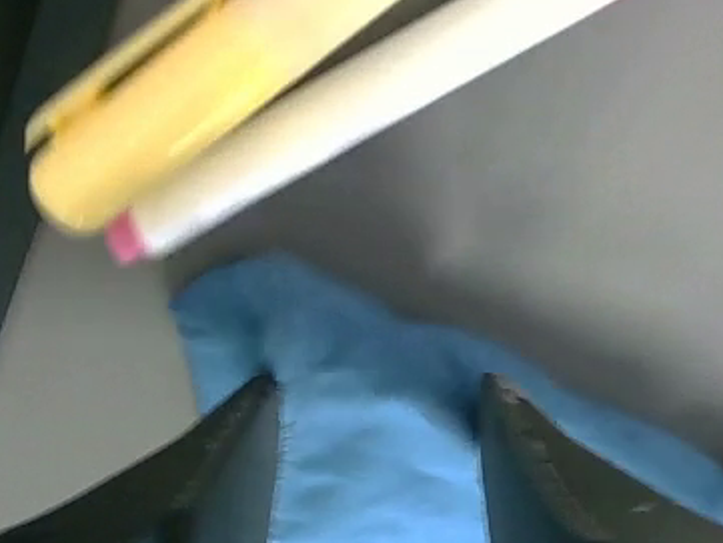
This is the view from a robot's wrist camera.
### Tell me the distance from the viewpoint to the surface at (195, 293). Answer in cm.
15.1 centimetres

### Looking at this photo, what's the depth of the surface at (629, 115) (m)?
0.146 metres

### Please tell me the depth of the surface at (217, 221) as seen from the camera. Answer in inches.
5.7 inches

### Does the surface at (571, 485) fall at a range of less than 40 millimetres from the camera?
no

